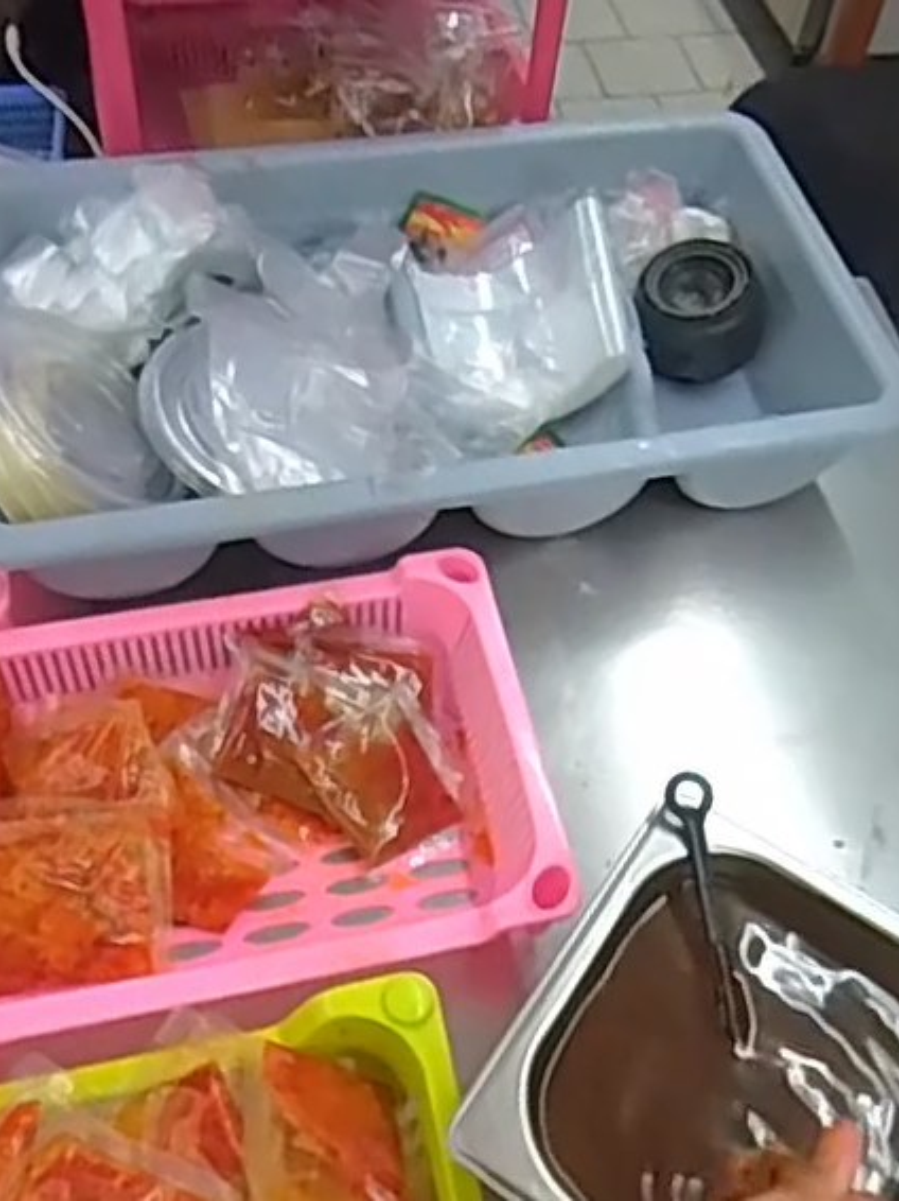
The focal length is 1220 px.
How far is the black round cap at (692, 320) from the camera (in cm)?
74.0
